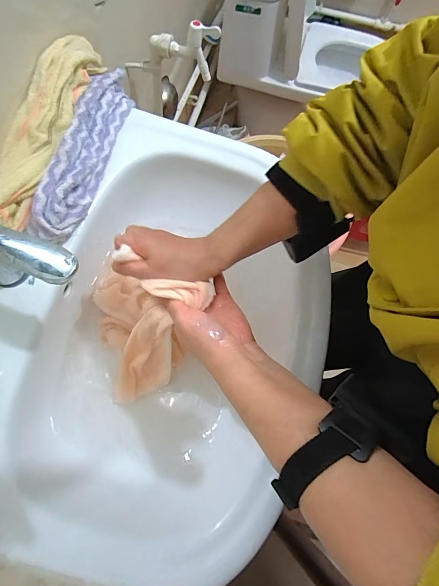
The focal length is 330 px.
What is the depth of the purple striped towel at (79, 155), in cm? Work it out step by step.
Endpoints: (121, 68), (42, 238)
True size ≈ 24.9 cm
Size in pixels = √((121 − 42)² + (238 − 68)²) = 187 px
Depth = focal length × true size / size in pixels = 330 × 24.9 / 187 = 43.9 cm
